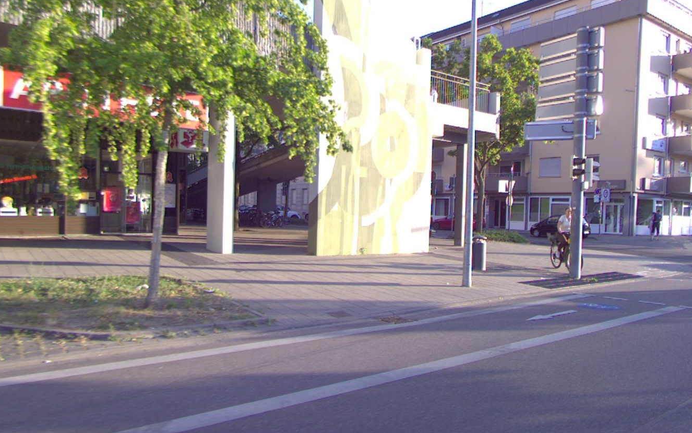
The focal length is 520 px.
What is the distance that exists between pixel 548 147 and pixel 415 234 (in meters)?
25.7

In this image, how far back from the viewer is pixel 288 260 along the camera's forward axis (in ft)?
44.6

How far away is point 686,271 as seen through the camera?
51.9ft

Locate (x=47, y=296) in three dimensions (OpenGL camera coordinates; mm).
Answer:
(-4792, -1233, -8153)

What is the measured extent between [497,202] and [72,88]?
4083cm

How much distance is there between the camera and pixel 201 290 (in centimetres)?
914

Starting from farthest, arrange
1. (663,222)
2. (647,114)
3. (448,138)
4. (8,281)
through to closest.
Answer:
(663,222) > (647,114) > (448,138) > (8,281)

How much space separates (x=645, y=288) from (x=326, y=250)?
8301 millimetres

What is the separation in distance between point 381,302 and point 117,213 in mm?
15092

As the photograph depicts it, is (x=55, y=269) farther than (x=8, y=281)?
Yes

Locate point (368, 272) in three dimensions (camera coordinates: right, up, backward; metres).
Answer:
(0.52, -1.27, -12.35)

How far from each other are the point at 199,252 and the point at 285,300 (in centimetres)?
655

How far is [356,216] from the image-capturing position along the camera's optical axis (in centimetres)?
1637

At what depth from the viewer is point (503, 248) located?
20120 millimetres

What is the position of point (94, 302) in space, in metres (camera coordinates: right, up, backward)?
(-3.80, -1.25, -7.70)

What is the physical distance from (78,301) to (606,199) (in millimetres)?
33929

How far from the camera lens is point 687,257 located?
66.4 feet

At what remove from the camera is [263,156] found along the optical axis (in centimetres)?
2876

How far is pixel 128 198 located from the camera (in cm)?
2044

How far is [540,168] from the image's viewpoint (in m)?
40.0

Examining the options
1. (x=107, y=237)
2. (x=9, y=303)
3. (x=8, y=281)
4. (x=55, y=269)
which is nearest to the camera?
(x=9, y=303)

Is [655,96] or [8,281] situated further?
[655,96]

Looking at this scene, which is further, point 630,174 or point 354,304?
point 630,174
